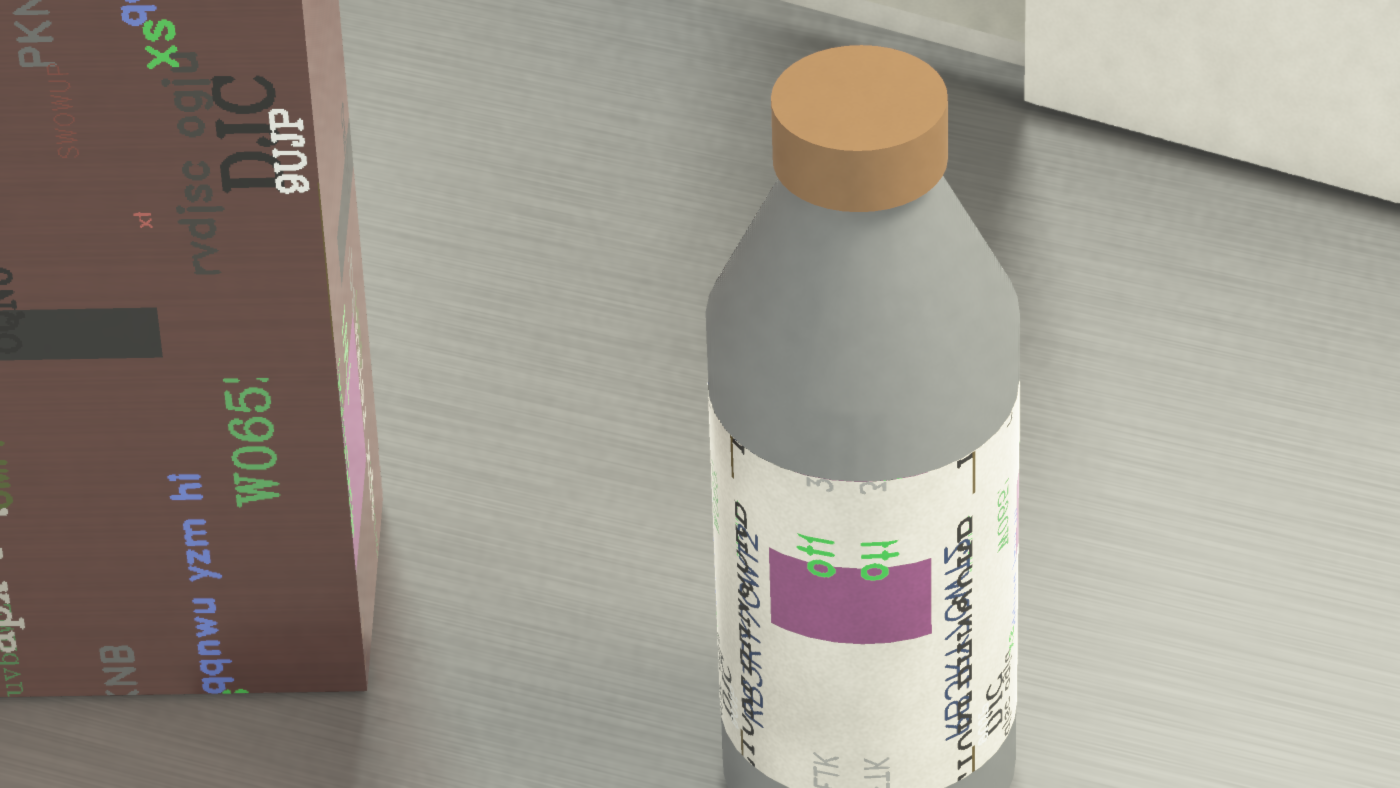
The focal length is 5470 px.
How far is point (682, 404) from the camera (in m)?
1.108
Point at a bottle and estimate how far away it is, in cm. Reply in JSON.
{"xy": [864, 451], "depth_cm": 94.2}
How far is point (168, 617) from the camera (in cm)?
103.2
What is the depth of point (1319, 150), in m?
1.148
